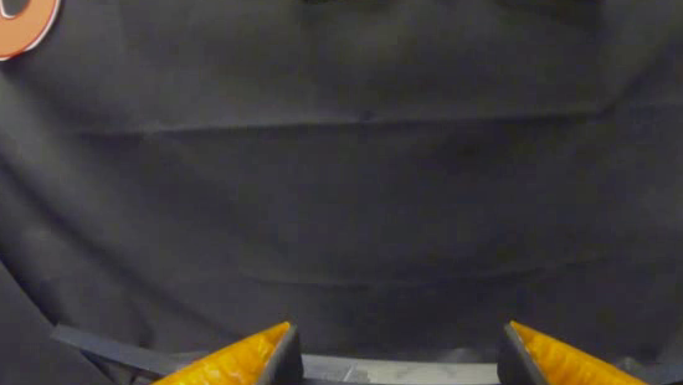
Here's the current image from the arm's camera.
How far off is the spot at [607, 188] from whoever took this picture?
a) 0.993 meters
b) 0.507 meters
b
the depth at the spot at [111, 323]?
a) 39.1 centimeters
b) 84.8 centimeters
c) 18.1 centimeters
b
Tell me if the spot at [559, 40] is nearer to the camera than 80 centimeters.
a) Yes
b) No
a
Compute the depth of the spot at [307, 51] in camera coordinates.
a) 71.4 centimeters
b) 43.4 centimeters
b
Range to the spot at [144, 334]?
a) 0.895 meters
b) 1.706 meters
a
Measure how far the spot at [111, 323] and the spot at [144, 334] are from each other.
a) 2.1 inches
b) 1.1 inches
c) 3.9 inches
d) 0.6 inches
c
